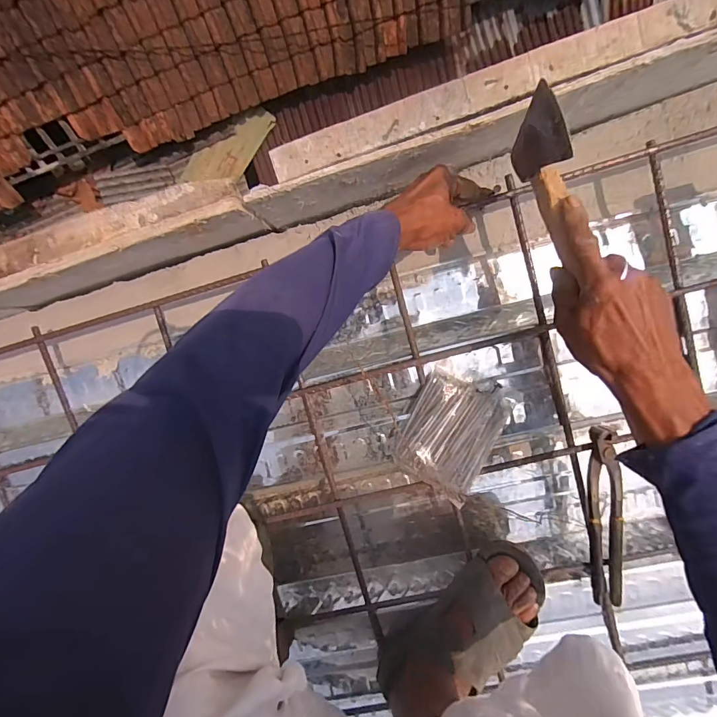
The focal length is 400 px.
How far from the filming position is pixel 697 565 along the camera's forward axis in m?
0.285

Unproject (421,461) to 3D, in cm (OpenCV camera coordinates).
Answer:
(7.5, 12.2, 47.5)

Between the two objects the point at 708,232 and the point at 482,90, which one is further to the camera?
the point at 708,232

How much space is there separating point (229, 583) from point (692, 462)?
0.323 m

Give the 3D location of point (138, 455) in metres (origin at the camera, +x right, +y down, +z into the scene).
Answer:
(-0.101, 0.044, 0.183)

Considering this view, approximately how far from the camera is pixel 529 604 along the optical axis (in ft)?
1.587

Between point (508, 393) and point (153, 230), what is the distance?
1.461ft

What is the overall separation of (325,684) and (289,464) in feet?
1.073

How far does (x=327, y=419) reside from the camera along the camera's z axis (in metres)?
0.511

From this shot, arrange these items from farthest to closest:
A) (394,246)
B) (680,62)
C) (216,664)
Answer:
(680,62)
(394,246)
(216,664)

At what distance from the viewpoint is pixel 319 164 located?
401 mm

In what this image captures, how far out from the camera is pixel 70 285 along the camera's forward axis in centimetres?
54.5

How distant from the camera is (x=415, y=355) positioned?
479 mm

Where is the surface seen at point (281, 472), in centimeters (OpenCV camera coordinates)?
(-10.1, 14.9, 52.4)

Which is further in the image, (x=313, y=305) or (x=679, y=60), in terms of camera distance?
(x=679, y=60)

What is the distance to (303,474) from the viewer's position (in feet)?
1.717

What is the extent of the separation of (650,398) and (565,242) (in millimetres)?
142

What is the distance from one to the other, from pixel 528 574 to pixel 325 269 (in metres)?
0.441

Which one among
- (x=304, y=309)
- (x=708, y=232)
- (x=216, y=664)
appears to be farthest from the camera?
(x=708, y=232)

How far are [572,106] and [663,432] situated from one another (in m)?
0.339

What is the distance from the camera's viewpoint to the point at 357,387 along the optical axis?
500 millimetres

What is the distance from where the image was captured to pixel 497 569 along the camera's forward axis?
485mm
